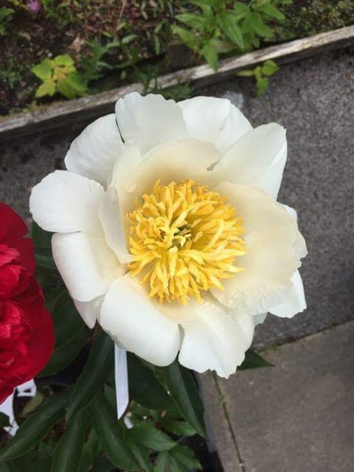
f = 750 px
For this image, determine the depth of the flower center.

Approximately 450 mm.

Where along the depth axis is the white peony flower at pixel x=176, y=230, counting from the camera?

Approximately 438 mm.

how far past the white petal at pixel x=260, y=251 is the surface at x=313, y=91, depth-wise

Approximately 458 mm.

